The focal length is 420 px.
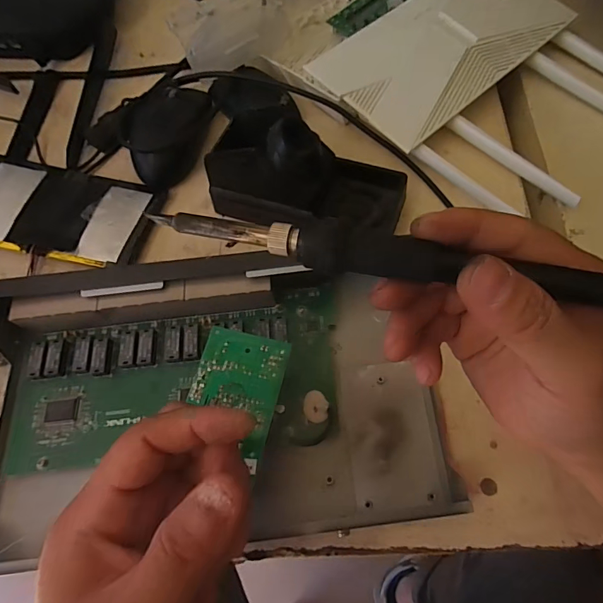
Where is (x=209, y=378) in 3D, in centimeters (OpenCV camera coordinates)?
(-5.4, 4.6, 25.6)

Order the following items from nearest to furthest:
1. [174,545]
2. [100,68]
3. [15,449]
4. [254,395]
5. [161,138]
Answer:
[174,545] → [254,395] → [15,449] → [161,138] → [100,68]

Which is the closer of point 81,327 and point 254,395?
point 254,395

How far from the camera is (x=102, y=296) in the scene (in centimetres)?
30.0

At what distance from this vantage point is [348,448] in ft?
0.878

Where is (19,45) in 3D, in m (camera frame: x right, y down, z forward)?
(-0.277, -0.254, 0.452)

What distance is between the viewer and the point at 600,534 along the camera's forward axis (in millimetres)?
231

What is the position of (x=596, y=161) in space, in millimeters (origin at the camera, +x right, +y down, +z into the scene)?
(275, -130, 369)

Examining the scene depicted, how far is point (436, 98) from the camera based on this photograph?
1.146ft

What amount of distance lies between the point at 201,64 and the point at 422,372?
0.351 metres

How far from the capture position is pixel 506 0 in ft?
1.283

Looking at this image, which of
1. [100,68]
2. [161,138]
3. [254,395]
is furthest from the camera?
[100,68]

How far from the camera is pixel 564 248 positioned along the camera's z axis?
6.07 inches

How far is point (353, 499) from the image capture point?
0.253 m

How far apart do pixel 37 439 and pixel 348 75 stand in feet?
1.200

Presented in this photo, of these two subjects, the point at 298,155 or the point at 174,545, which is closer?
the point at 174,545

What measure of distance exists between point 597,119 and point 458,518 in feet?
1.223

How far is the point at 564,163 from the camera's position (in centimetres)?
38.7

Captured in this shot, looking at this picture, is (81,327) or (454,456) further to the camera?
(81,327)

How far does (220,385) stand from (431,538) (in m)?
0.157

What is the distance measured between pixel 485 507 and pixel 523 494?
0.025m

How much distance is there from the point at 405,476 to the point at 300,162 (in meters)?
0.225

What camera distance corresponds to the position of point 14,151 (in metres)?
0.399
